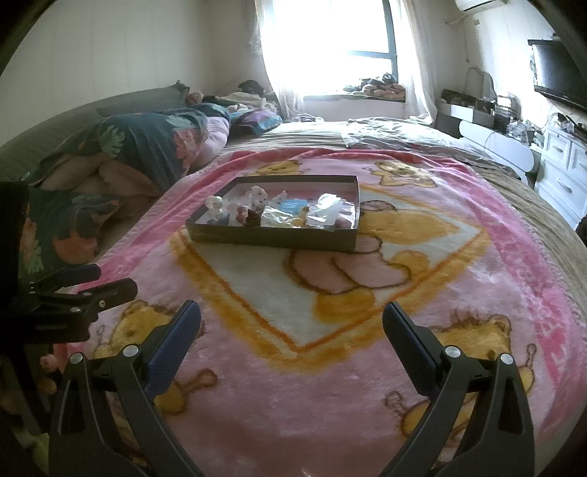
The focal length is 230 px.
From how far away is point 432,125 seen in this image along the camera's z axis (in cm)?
201.1

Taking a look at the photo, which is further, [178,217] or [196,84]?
[196,84]

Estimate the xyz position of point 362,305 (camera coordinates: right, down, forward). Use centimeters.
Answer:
(8.2, 7.4, 24.3)

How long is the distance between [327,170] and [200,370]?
1.911ft

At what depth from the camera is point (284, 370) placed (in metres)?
0.185

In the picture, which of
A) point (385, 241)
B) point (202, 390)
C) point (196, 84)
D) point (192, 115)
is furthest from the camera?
point (196, 84)

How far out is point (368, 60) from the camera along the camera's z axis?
7.385 feet

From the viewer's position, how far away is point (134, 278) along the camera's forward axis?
31.9 centimetres

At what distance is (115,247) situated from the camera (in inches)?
16.28

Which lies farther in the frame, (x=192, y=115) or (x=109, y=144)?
(x=192, y=115)

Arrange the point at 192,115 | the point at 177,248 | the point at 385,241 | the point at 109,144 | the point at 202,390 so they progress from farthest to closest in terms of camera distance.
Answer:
the point at 192,115 > the point at 109,144 > the point at 177,248 > the point at 385,241 > the point at 202,390

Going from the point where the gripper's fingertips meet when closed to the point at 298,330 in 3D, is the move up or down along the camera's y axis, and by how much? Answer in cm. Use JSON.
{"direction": "down", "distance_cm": 5.7}

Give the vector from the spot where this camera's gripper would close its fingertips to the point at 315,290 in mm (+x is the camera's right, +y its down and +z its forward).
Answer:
(29, 24, 143)

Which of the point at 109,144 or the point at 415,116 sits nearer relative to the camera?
the point at 109,144

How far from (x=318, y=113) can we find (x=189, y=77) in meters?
1.673

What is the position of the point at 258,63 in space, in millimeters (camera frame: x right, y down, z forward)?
(-408, -2240, 2164)

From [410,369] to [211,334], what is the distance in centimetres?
21.1

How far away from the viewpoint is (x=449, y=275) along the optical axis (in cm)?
25.4

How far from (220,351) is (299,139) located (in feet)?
3.483

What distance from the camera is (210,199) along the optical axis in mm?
380

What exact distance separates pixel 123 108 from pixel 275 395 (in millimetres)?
1934

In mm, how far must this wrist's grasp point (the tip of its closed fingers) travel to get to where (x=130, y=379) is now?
97

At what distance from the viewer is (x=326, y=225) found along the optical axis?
1.029 feet

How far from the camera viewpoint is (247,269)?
31.6 cm

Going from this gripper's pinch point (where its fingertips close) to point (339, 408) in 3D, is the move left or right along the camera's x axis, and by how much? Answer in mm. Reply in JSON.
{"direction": "right", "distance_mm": 40}

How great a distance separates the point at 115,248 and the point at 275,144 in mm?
876

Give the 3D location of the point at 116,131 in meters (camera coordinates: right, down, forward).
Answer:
(-0.477, -0.298, 0.420)
